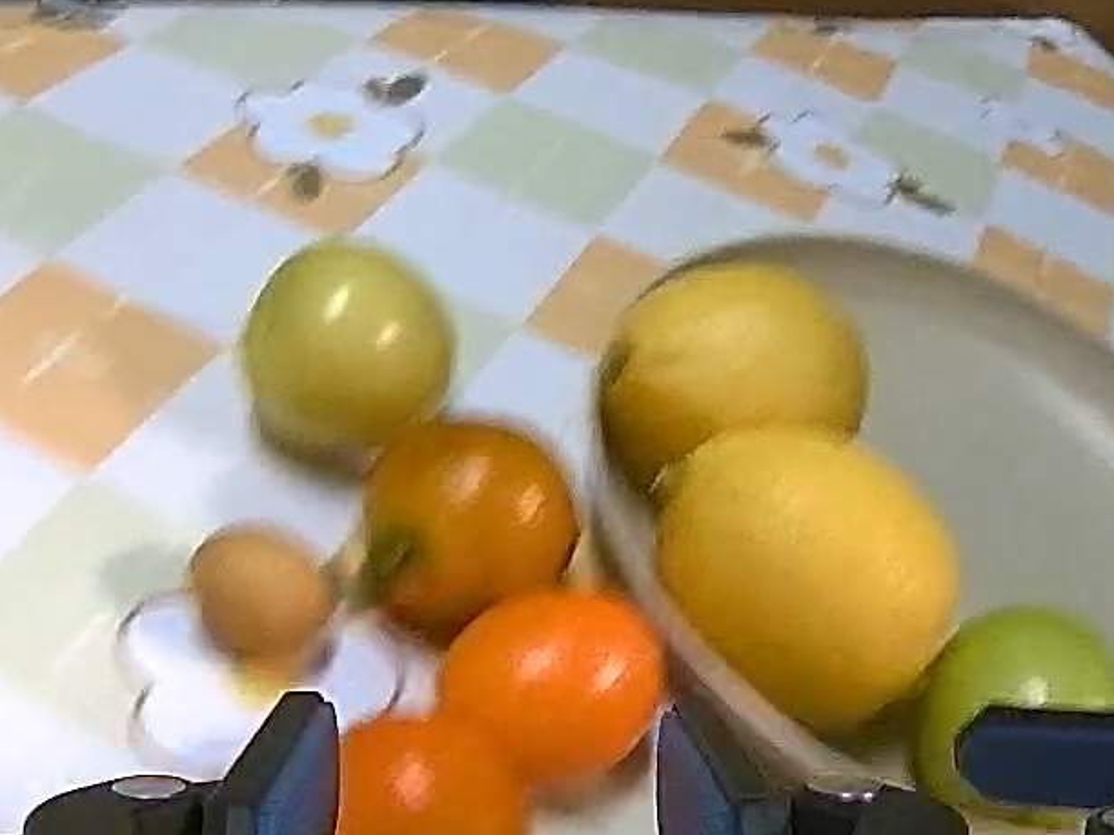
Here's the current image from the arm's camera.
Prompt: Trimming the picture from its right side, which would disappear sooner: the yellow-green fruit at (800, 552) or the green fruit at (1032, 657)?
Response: the green fruit

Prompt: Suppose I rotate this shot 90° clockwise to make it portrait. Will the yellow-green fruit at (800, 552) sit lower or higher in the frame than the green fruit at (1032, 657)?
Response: higher

